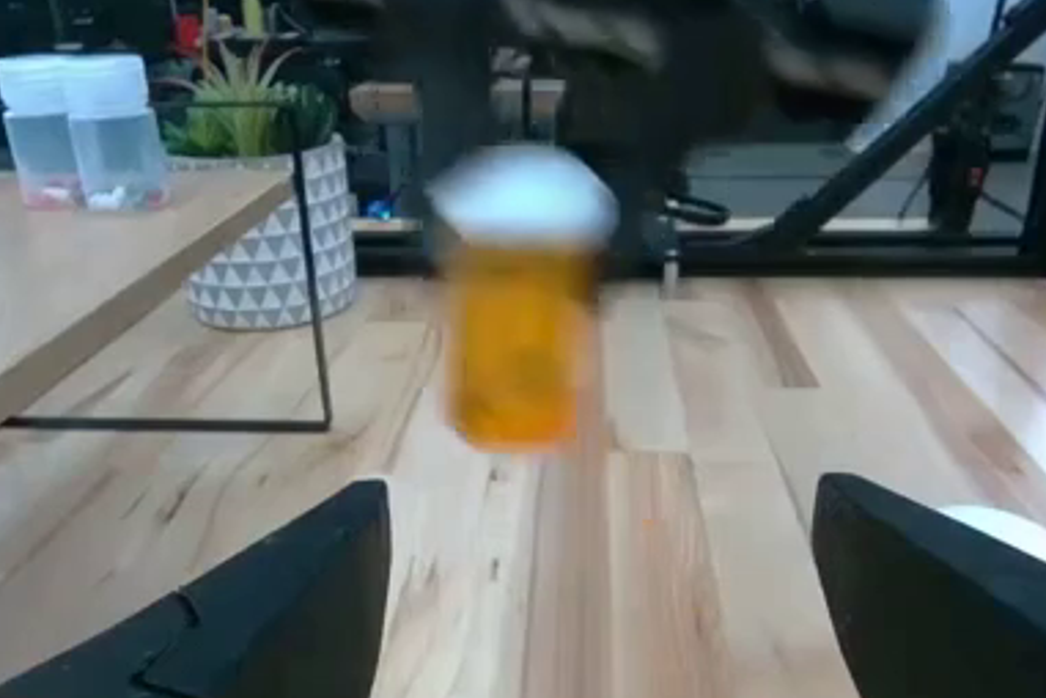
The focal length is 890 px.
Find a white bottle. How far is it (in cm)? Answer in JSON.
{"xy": [116, 144], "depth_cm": 36.8}
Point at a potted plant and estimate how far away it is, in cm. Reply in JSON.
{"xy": [231, 136], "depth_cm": 61.4}
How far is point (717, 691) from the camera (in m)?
0.317
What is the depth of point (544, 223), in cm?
16.6
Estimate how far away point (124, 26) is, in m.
3.425
